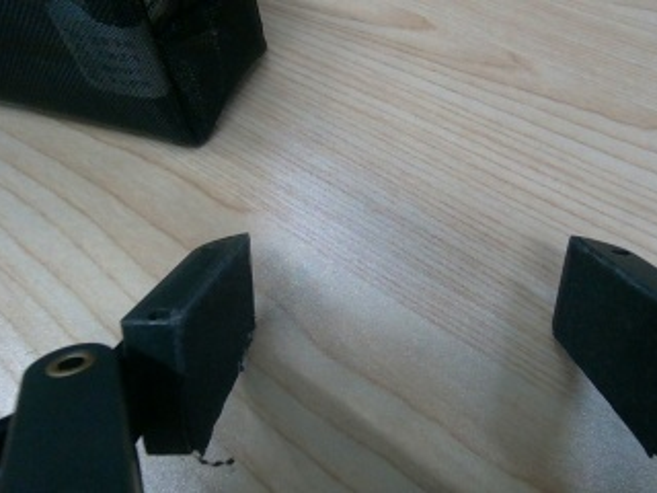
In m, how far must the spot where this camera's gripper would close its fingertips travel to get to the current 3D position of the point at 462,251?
0.018

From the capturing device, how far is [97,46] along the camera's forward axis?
100 mm

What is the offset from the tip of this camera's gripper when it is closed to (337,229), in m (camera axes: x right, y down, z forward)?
(-0.014, -0.011, 0.004)

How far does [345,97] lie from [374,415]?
9.4cm

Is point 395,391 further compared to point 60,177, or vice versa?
point 60,177

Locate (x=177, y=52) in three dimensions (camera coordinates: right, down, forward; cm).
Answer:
(-3.5, -4.6, 10.7)

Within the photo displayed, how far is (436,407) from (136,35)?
0.101 metres

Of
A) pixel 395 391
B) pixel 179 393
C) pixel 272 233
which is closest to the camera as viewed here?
pixel 179 393

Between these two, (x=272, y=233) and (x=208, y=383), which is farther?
(x=272, y=233)

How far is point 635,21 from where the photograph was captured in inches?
5.79

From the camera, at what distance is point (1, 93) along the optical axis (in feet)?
0.445

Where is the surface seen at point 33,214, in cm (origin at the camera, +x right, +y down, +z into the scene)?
(-7.9, -0.9, 12.5)

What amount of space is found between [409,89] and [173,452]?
11.8cm

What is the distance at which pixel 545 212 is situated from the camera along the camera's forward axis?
113 millimetres

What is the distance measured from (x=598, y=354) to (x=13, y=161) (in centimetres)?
15.6

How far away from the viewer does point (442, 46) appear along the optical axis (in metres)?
0.147

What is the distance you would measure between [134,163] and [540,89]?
12.4 centimetres

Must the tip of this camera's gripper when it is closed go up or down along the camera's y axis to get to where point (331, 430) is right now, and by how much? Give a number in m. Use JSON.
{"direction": "down", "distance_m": 0.032}

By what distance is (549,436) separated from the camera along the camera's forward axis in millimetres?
88

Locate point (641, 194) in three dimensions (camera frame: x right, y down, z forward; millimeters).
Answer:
(84, -14, 114)

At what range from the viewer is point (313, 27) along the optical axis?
0.156 m

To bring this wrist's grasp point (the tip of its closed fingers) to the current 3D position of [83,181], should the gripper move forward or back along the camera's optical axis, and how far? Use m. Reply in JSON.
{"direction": "forward", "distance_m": 0.018}

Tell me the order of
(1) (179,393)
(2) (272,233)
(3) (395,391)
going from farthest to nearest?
(2) (272,233), (3) (395,391), (1) (179,393)

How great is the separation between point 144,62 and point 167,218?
0.126 feet

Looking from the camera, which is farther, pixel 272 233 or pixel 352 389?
pixel 272 233

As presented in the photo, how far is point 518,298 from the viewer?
0.337 ft

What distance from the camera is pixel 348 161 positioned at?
0.126 m
